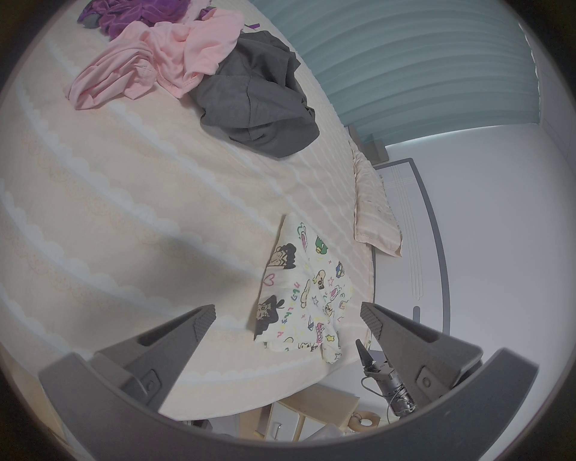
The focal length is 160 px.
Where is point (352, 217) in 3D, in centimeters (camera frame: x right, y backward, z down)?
(29.5, -67.1, -6.1)

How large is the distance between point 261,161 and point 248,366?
0.330 metres

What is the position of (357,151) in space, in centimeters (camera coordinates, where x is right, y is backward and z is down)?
(47.1, -93.3, -53.7)

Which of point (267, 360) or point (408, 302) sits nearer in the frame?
point (267, 360)

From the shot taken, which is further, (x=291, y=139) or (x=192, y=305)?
(x=291, y=139)

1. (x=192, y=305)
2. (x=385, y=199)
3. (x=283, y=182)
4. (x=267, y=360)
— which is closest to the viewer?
(x=192, y=305)

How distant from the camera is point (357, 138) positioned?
1304 mm

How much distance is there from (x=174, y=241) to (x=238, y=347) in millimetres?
159

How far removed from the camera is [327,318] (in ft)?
0.965

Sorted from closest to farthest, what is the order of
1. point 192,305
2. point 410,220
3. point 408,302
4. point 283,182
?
1. point 192,305
2. point 283,182
3. point 408,302
4. point 410,220

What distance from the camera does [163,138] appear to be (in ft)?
0.436

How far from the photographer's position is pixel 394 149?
4.051ft

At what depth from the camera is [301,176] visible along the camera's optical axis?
0.359m

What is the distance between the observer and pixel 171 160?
0.468ft

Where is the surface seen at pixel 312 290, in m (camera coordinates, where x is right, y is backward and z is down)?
(0.048, -0.285, 0.114)

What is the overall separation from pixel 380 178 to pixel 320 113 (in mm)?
845

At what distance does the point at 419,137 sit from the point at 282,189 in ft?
5.826

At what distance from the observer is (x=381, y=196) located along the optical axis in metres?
0.927

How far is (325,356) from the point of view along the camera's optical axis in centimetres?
33.1

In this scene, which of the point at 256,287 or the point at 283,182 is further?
the point at 283,182

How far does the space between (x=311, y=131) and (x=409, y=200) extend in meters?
1.056

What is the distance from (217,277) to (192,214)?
8.0 centimetres

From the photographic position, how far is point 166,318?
0.387 feet
